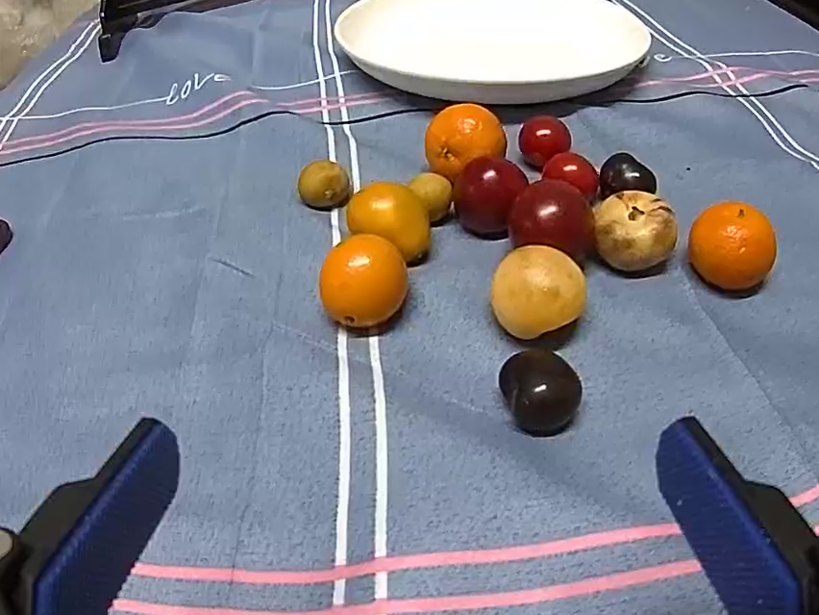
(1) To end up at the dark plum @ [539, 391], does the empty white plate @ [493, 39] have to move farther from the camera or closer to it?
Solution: Closer.
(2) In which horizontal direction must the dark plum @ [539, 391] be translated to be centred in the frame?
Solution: Left.
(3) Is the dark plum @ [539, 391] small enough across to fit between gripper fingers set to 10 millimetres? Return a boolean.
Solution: False
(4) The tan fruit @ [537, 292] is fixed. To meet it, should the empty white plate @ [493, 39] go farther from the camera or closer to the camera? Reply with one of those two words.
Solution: Closer.
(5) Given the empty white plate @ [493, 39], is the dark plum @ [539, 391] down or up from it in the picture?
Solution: Down.
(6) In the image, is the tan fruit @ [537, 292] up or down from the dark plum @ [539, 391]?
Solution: Up.
